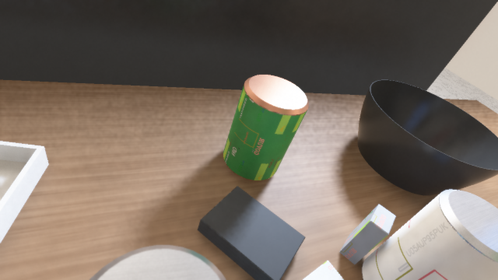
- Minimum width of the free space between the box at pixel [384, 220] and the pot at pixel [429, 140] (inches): 4.6 inches
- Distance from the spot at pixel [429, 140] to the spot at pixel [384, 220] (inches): 12.7 inches
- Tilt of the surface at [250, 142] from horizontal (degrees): 90°
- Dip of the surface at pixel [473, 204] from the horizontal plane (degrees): 0°
